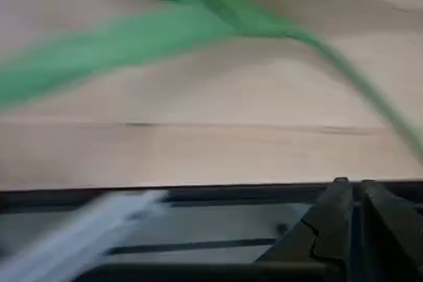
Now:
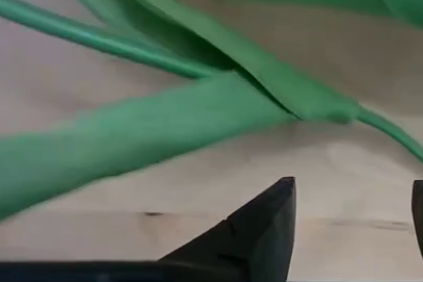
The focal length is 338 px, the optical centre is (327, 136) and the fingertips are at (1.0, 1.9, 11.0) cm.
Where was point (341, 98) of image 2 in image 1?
[280, 19]
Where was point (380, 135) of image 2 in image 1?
[315, 51]
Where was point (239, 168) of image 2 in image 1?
[203, 81]
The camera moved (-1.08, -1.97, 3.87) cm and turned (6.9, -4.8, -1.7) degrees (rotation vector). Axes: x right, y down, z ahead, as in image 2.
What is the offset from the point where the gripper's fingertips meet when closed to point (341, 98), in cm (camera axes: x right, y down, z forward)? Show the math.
In image 1: (280, 19)
Lens distortion: small
With the camera's turn undone = (280, 19) rotated by (-6.9, 4.8, 1.7) degrees = (312, 63)
Disparity in y = 63 - 98 = -35 px
Pixels from centre = 63 - 136 = -73 px
Depth = (focal length * move down - pixels from centre * move ahead) / disparity = (338 * (-1.97) - (-73) * 3.87) / (-35) = (-665.86 - (-282.51)) / (-35) = -383.35 / (-35) = 11.0 cm
Right of the camera = (x - centre x) * depth / focal length = (341 - 327) * 11.0 / 338 = 0.5 cm
Down from the camera = (y - centre y) * depth / focal length = (98 - 136) * 11.0 / 338 = -1.2 cm
From the fingertips = (right, down, depth) - fingertips = (0.5, -1.2, 11.0) - (1.0, 1.9, 11.0) = (-0.5, -3.1, 0.0) cm
Between the fingers? no
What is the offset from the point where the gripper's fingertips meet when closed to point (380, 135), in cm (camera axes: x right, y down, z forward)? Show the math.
In image 1: (315, 51)
Lens distortion: small
With the camera's turn undone = (315, 51) rotated by (-6.9, 4.8, 1.7) degrees = (345, 93)
Disparity in y = 93 - 135 = -42 px
Pixels from centre = 93 - 136 = -43 px
Depth = (focal length * move down - pixels from centre * move ahead) / disparity = (338 * (-1.97) - (-43) * 3.87) / (-42) = (-665.86 - (-166.41)) / (-42) = -499.45 / (-42) = 11.9 cm
Right of the camera = (x - centre x) * depth / focal length = (380 - 327) * 11.9 / 338 = 1.9 cm
Down from the camera = (y - centre y) * depth / focal length = (135 - 136) * 11.9 / 338 = 0.0 cm
From the fingertips = (right, down, depth) - fingertips = (1.9, 0.0, 11.9) - (1.0, 1.9, 11.0) = (0.9, -1.9, 0.9) cm
Between the fingers? no
